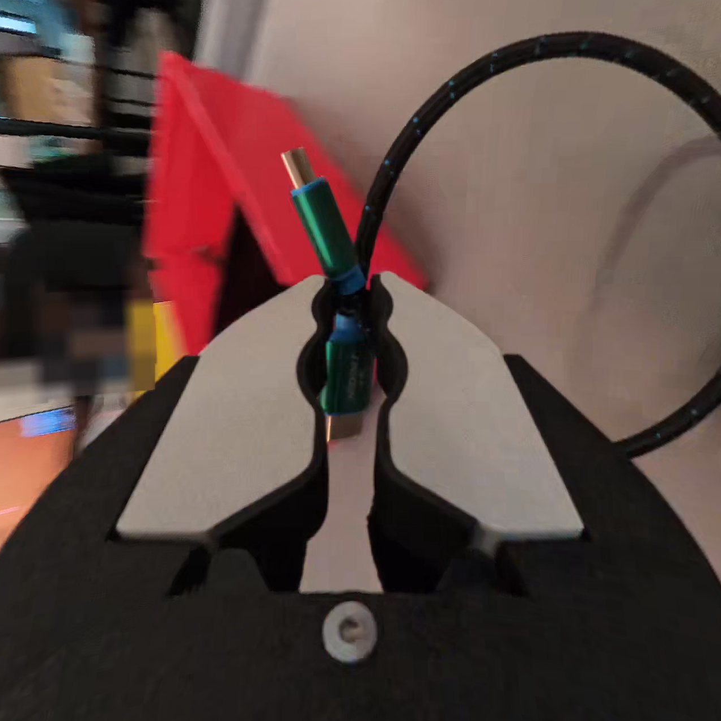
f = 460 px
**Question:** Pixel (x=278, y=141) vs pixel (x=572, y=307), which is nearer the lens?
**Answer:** Pixel (x=572, y=307).

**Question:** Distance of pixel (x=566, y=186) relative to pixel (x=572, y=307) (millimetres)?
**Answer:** Approx. 54 millimeters.

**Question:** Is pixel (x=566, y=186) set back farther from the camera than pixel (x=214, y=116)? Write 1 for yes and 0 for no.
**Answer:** 0

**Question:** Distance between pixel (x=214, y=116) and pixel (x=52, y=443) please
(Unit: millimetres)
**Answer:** Approx. 3856 millimeters.

